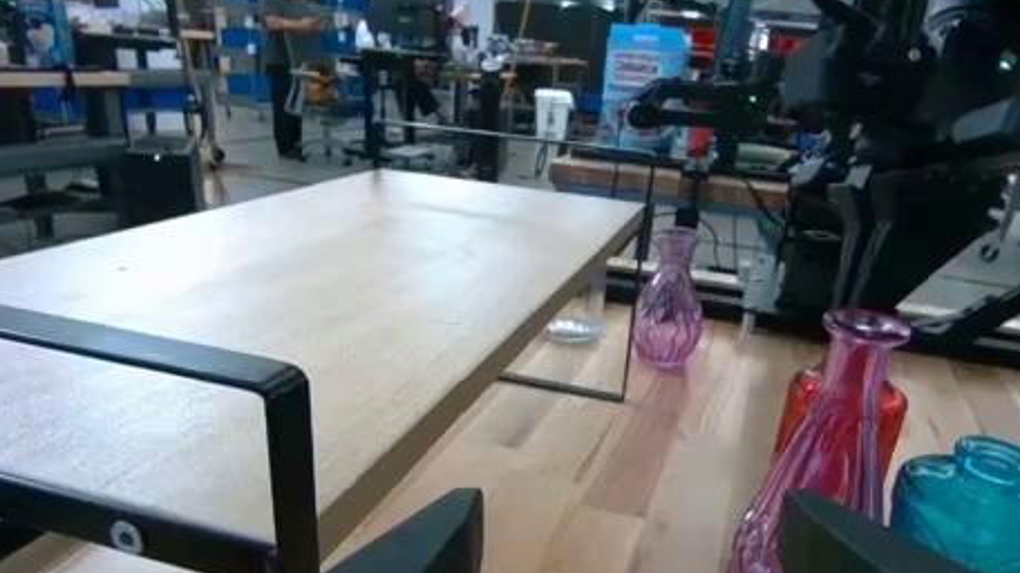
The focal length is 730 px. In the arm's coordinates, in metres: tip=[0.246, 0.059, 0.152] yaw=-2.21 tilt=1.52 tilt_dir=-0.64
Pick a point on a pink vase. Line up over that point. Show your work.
Pink vase: at (826, 464)
Spot straight below the gripper: below the image
Error right in the image: about 0.098 m
Error up in the image: about 0.173 m
Image right, in the arm's axes = (cos(yaw), sin(yaw)) = (cos(-2.21), sin(-2.21)) = (-0.597, -0.803)
Image up, in the arm's axes = (-sin(yaw), cos(yaw)) = (0.803, -0.597)
Move = error right * image right + error up * image up = 0.098 * (-0.597, -0.803) + 0.173 * (0.803, -0.597) = (0.080, -0.182) m
New position = tip + move = (0.246, 0.059) + (0.080, -0.182) = (0.326, -0.123) m
Distance to move = sqrt(0.080^2 + (-0.182)^2) = 0.199 m
Lined up before moving (within 0.02 m)? 0.199 >= 0.02, so no
